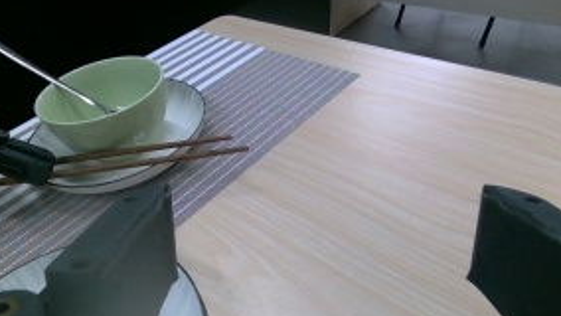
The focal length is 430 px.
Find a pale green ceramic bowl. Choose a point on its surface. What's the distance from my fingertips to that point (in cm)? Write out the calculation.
Where the fingertips would meet: pixel (319, 207), depth ≈ 11.2 cm
Pale green ceramic bowl: pixel (121, 79), depth ≈ 44.8 cm
Forward = object depth − fingertip depth = 44.8 − 11.2 = 33.6 cm
Right of the fingertips ≈ -18.0 cm
Down from the fingertips ≈ -11.3 cm
Total distance = √(forward² + right² + down²) = √(33.6² + (-18.0)² + (-11.3)²) = 39.8 cm
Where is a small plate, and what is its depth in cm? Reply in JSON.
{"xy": [186, 99], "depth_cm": 46.2}
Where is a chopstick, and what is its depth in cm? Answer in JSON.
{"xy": [226, 151], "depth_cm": 42.0}
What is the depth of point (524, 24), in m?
1.894
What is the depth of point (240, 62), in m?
0.561
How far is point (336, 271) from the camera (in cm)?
30.5
